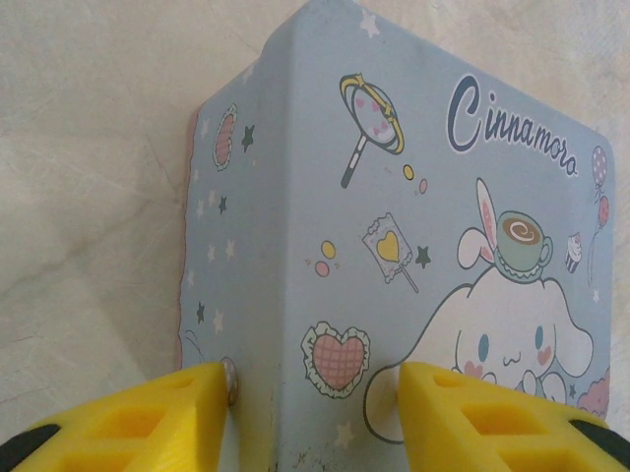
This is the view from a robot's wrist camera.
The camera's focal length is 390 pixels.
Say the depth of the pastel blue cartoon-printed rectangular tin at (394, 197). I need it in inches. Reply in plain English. Looks like 4 inches.
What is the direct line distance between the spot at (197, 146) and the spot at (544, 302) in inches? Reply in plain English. Around 5 inches, point to point.
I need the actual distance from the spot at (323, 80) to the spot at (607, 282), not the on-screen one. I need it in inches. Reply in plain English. My estimate is 7 inches.
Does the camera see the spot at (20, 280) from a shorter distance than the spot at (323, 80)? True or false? False
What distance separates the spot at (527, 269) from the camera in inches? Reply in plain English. That's 5 inches.
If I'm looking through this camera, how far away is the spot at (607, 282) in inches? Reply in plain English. The spot at (607, 282) sits about 7 inches away.
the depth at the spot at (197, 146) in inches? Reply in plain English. About 5 inches from the camera.
